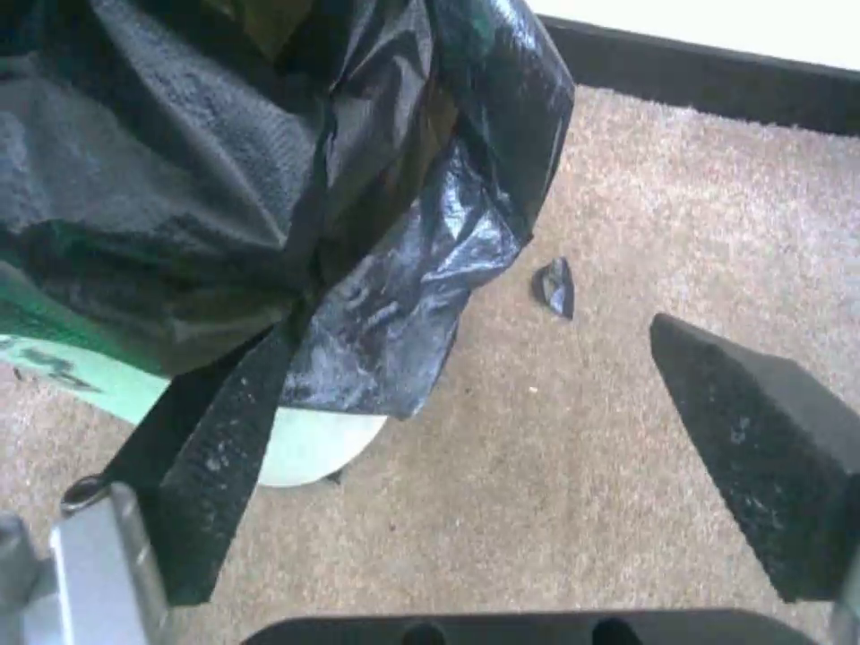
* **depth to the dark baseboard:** 47.6 cm
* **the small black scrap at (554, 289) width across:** 3.9 cm
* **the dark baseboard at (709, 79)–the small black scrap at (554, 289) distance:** 26.5 cm
